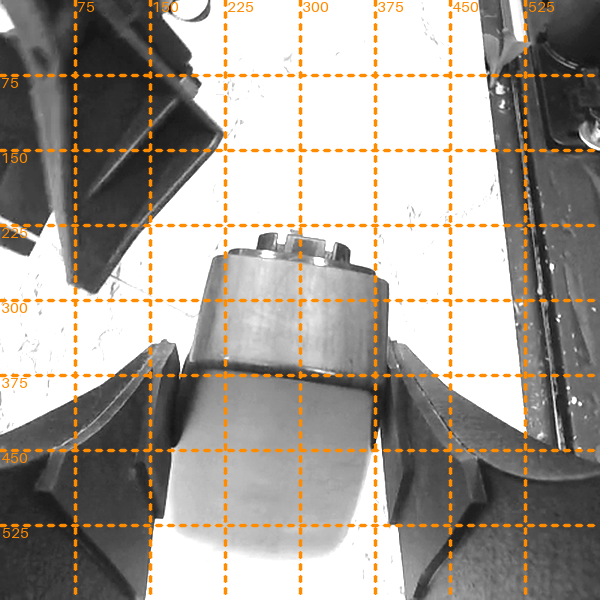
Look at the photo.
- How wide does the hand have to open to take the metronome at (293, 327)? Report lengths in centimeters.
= 4.3
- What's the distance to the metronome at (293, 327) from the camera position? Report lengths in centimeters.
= 10.0
